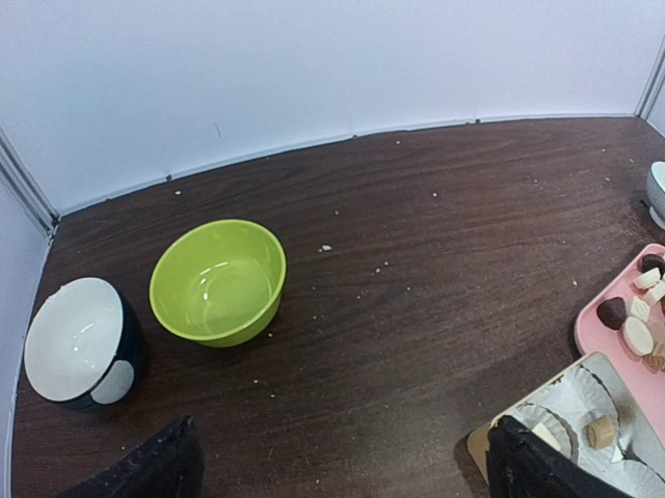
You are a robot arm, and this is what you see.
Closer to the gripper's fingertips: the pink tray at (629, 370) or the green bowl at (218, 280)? green bowl
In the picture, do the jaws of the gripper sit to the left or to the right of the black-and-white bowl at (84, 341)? right
